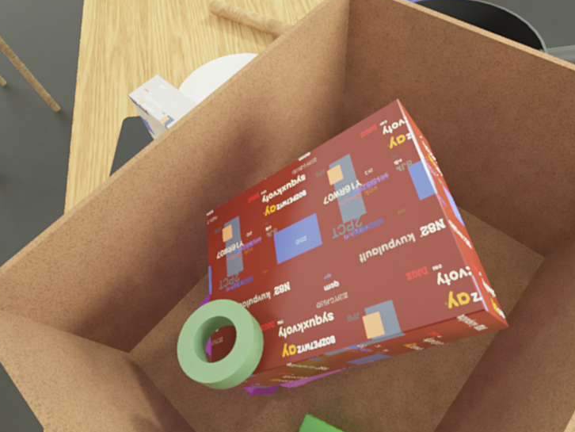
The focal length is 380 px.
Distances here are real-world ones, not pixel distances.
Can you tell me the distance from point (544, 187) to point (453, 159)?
9.1cm

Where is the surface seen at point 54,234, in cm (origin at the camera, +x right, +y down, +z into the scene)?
(-15.8, 1.2, 25.1)

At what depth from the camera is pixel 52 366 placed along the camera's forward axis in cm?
24.4

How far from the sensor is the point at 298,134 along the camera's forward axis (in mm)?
438

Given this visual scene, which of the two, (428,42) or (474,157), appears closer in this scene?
(428,42)

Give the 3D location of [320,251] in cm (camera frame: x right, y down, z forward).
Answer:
(2.3, 2.5, 26.1)

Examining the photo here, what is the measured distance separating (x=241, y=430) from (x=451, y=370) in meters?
0.220

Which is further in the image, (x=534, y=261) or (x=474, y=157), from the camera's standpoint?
(x=534, y=261)

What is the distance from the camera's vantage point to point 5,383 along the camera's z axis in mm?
1099

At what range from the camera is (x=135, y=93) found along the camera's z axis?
1.209ft

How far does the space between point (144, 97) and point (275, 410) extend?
33.9 cm

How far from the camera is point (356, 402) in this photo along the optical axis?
380mm

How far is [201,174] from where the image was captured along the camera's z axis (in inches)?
13.38

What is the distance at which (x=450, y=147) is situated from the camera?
414 mm

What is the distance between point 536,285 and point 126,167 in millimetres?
401

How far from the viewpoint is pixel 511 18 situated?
47.2 centimetres

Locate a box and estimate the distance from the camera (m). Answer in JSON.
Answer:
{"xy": [348, 256], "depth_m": 0.246}
